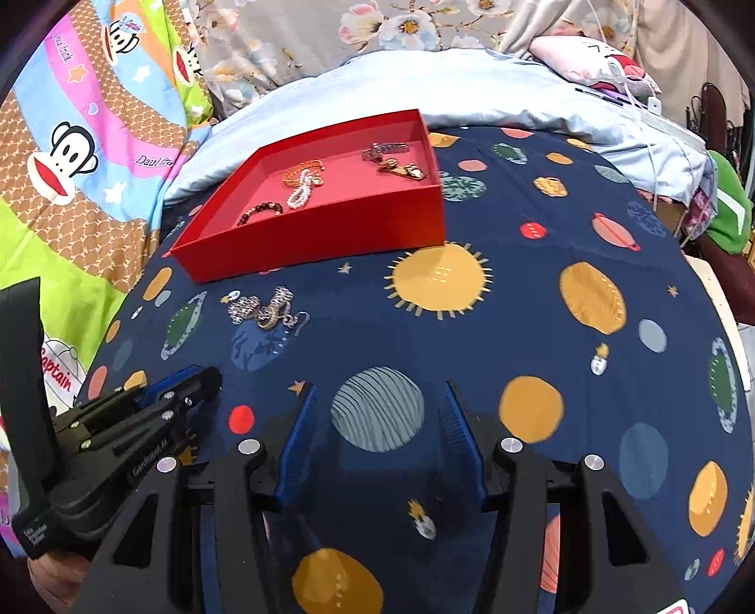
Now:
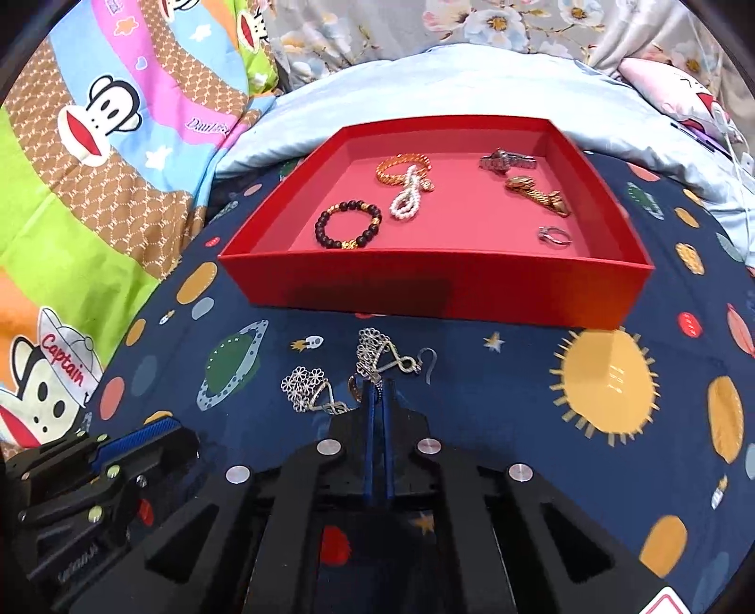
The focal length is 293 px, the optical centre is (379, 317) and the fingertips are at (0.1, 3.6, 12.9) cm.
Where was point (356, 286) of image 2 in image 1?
[258, 252]
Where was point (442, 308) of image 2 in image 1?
[313, 254]
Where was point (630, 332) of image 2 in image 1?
[461, 244]
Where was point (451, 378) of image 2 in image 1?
[314, 295]
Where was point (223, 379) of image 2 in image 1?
[178, 336]
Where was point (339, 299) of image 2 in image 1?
[248, 265]
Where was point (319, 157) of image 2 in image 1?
[240, 174]
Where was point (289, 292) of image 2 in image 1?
[219, 269]
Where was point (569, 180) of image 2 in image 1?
[425, 152]
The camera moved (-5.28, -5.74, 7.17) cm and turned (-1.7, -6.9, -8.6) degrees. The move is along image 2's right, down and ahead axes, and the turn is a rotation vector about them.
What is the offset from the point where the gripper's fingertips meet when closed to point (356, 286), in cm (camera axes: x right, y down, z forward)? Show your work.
In image 1: (258, 252)
Lens distortion: too large to triangulate
Estimated depth: about 15.5 cm
Right of the camera = (x - centre x) * depth / focal length = (356 - 379) * 15.5 / 293 = -1.2 cm
Down from the camera = (y - centre y) * depth / focal length = (286 - 317) * 15.5 / 293 = -1.6 cm
Offset = (right, down, depth) - fingertips = (-1.2, -1.6, 15.5) - (0.1, 3.6, 12.9) = (-1.3, -5.2, 2.6) cm
Would closing now pinch that exact spot? no
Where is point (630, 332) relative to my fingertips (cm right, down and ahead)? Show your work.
In image 1: (461, 244)
Lens distortion: too large to triangulate
Estimated depth: about 12.3 cm
Right of the camera: about 14.6 cm
Down from the camera: about 0.9 cm
Offset = (right, down, depth) - fingertips = (14.6, 0.9, 12.3) - (0.1, 3.6, 12.9) = (14.5, -2.7, -0.6) cm
Would closing now pinch that exact spot? no
